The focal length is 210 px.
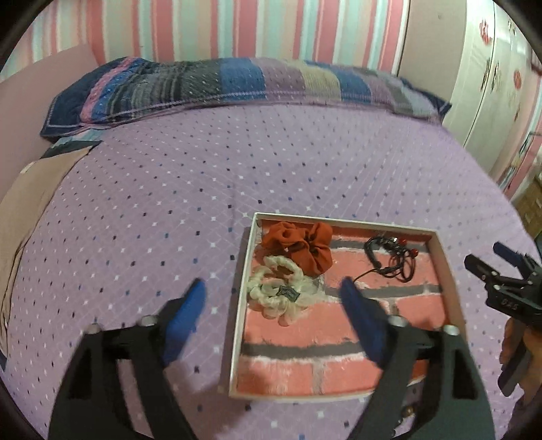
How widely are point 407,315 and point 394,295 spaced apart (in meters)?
0.037

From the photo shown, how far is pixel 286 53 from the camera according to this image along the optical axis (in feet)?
3.413

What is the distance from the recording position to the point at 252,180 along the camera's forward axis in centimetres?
39.6

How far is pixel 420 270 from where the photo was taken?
0.280m

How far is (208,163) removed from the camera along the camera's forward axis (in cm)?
43.6

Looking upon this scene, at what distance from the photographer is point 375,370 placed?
18.6cm

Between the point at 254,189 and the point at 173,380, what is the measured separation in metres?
0.333

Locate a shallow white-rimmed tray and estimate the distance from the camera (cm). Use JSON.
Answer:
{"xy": [444, 270], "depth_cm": 25.9}

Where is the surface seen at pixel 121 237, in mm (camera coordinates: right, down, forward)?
(-259, 27, 295)

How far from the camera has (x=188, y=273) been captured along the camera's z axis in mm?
269

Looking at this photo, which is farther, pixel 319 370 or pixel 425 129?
pixel 425 129

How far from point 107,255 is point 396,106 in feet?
4.038

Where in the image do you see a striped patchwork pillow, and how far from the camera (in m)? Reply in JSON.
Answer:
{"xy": [236, 84], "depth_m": 0.660}

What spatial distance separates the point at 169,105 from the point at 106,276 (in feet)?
2.210

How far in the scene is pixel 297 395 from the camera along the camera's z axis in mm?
172

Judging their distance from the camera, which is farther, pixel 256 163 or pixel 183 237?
pixel 256 163

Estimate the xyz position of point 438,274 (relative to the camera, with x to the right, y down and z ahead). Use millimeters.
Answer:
(295, 92, 272)

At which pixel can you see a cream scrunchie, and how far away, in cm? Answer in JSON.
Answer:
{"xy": [278, 294], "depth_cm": 23.2}

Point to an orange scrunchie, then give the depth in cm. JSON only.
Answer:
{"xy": [301, 245], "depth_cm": 24.9}

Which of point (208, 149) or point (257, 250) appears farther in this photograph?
point (208, 149)

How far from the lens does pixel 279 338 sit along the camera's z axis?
0.715 feet
